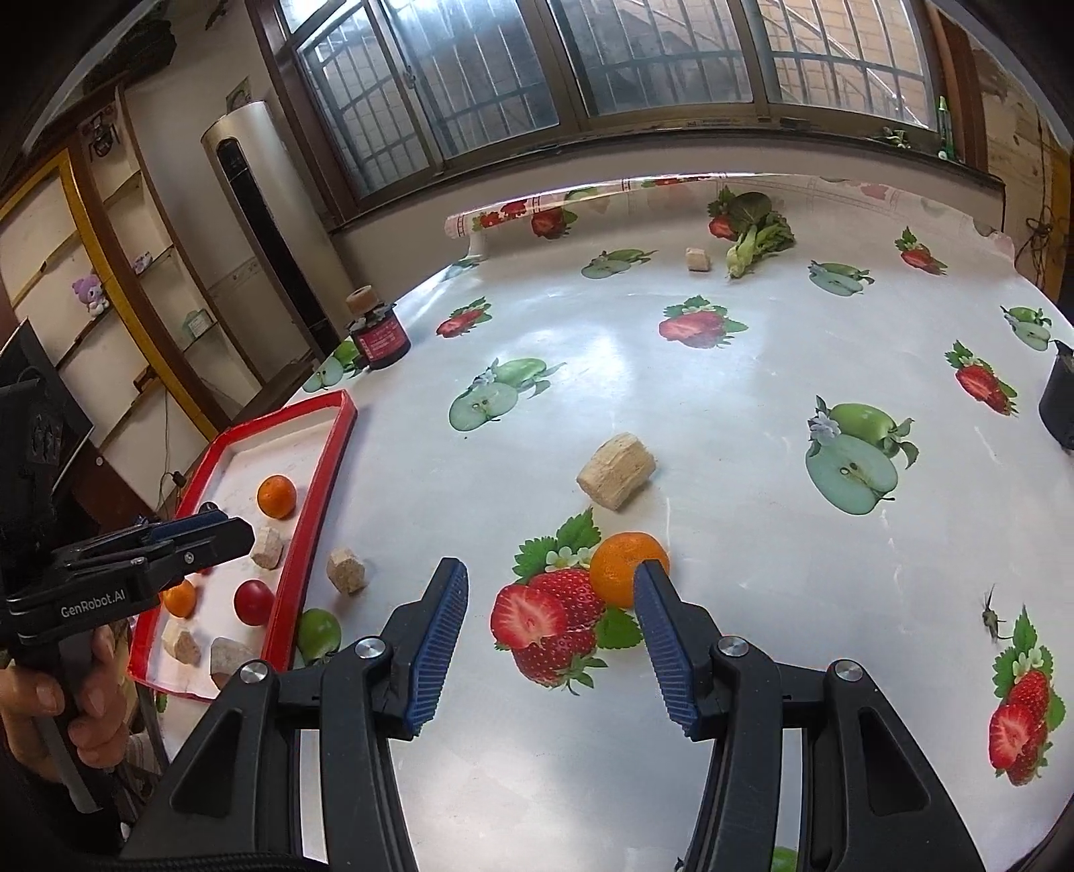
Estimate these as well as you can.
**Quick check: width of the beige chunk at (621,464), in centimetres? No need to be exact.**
4

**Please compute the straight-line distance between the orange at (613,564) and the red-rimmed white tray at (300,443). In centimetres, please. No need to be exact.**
35

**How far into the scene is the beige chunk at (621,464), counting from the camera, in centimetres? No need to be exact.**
21

